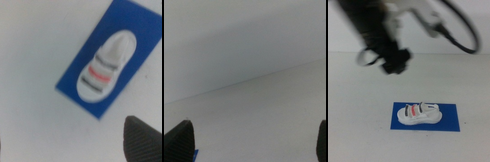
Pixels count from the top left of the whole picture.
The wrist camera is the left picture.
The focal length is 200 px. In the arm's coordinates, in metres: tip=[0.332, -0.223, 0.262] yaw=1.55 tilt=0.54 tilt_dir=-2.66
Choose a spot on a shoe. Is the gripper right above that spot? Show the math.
Shoe: at (106, 67)
Going straight down, the gripper lands at: (98, 108)
Error right in the image ≈ 0.020 m
Error up in the image ≈ 0.062 m
Image right, in the arm's axes = (cos(yaw), sin(yaw)) = (cos(1.55), sin(1.55)) = (0.021, 1.000)
Image up, in the arm's axes = (-sin(yaw), cos(yaw)) = (-1.000, 0.021)
Move = error right × image right + error up × image up = 0.020 × (0.021, 1.000) + 0.062 × (-1.000, 0.021) = (-0.062, 0.021) m
Goal = tip + move = (0.332, -0.223) + (-0.062, 0.021) = (0.270, -0.202) m
Length of the move = √((-0.062)² + 0.021²) = 0.065 m
Lined up (within 0.02 m)? 0.065 ≥ 0.02, so no
